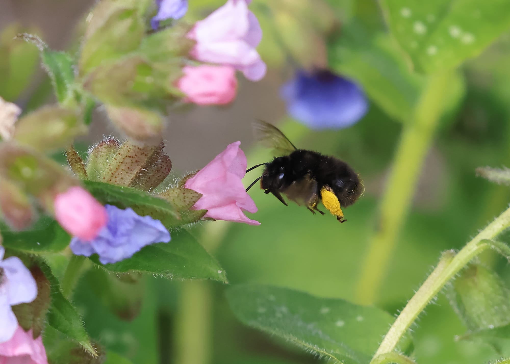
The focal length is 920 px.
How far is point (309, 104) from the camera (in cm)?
20.7
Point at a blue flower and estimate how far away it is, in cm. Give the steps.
Position in the image: (121, 235)
Endpoints: (71, 249), (162, 224)
Size in the image = √((162 − 71)² + (249 − 224)²) = 94 px
Real size ≈ 1.2 cm
Distance from the camera = focal length × real size / size in the image = 920 × 1.2 / 94 = 11.7 cm
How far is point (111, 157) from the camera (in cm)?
12.9
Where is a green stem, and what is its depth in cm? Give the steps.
Position in the image: (400, 184)
Endpoints: (362, 302), (439, 74)
Size in the image = √((439 − 362)² + (302 − 74)²) = 241 px
Real size ≈ 5.1 cm
Distance from the camera = focal length × real size / size in the image = 920 × 5.1 / 241 = 19.5 cm
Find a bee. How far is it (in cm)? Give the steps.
Position in the image: (306, 174)
Endpoints: (257, 138), (354, 201)
Size in the image = √((354 − 257)² + (201 − 138)²) = 116 px
Real size ≈ 2.0 cm
Distance from the camera = focal length × real size / size in the image = 920 × 2.0 / 116 = 15.9 cm
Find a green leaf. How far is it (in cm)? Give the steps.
Position in the image: (172, 260)
Endpoints: (90, 258), (218, 263)
Size in the image = √((218 − 90)² + (263 − 258)²) = 128 px
Real size ≈ 1.7 cm
Distance from the camera = focal length × real size / size in the image = 920 × 1.7 / 128 = 12.2 cm
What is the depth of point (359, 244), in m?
0.242
